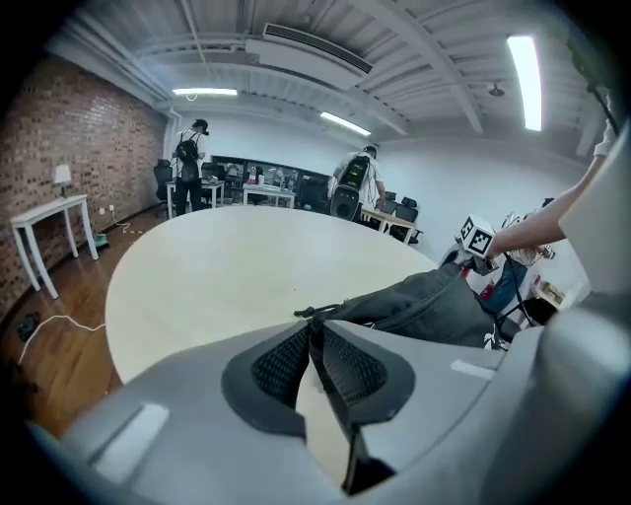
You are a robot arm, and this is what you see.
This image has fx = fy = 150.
### Quick check: how far is the spot at column 409, row 202 from the spot at column 213, row 167 (feet)? A rough figure will do.
That's roughly 15 feet.

### Find the distance between the spot at column 300, row 117 and the camera. Measure in feet. A rough figure will do.
Estimated at 9 feet.

### Camera-to-spot at column 379, row 157 range (feet)? A rough figure will do.
About 12 feet.

### Let me know whether the spot at column 400, row 216 is farther from the camera than 4.5 feet. True or false?
True

### 4 feet — is the spot at column 409, row 202 closer than that to the camera? True or false?
False

### Distance from camera to the spot at column 222, row 175: does it exceed 25 feet? True or false?
False

